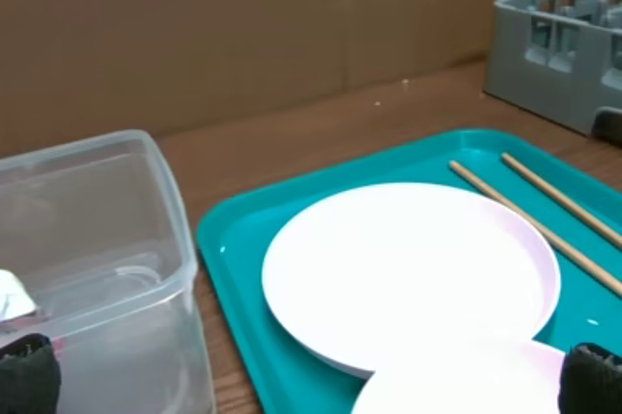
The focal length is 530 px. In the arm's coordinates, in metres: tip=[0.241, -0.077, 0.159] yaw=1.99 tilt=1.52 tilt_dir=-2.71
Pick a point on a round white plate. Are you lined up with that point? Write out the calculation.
Round white plate: pixel (405, 261)
Going straight down, the gripper lands: below the image
Offset right in the image ≈ 0.051 m
Offset up in the image ≈ 0.225 m
Image right, in the arm's axes = (cos(yaw), sin(yaw)) = (cos(1.99), sin(1.99)) = (-0.407, 0.913)
Image up, in the arm's axes = (-sin(yaw), cos(yaw)) = (-0.913, -0.407)
Move = offset right × image right + offset up × image up = 0.051 × (-0.407, 0.913) + 0.225 × (-0.913, -0.407) = (-0.226, -0.045) m
Target = tip + move = (0.241, -0.077) + (-0.226, -0.045) = (0.015, -0.122) m
Length of the move = √((-0.226)² + (-0.045)²) = 0.230 m
Lined up (within 0.02 m)? 0.230 ≥ 0.02, so no
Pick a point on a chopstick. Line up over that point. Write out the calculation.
Chopstick: pixel (575, 256)
Going straight down, the gripper lands: below the image
Offset right in the image ≈ 0.162 m
Offset up in the image ≈ 0.214 m
Image right, in the arm's axes = (cos(yaw), sin(yaw)) = (cos(1.99), sin(1.99)) = (-0.407, 0.913)
Image up, in the arm's axes = (-sin(yaw), cos(yaw)) = (-0.913, -0.407)
Move = offset right × image right + offset up × image up = 0.162 × (-0.407, 0.913) + 0.214 × (-0.913, -0.407) = (-0.261, 0.061) m
Target = tip + move = (0.241, -0.077) + (-0.261, 0.061) = (-0.020, -0.016) m
Length of the move = √((-0.261)² + 0.061²) = 0.268 m
Lined up already (within 0.02 m)? 0.268 ≥ 0.02, so no
